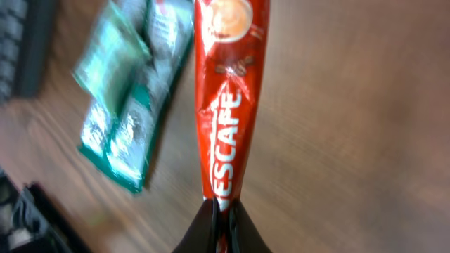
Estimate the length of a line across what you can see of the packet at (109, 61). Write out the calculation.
Actual size ~ 10.5 cm
Edge pixels: (91, 95), (131, 24)
Apparent size = sqrt((131 - 91)**2 + (95 - 24)**2) = 81 px
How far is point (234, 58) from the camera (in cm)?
6.8
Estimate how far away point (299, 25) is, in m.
0.21
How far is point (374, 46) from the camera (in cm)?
18.9
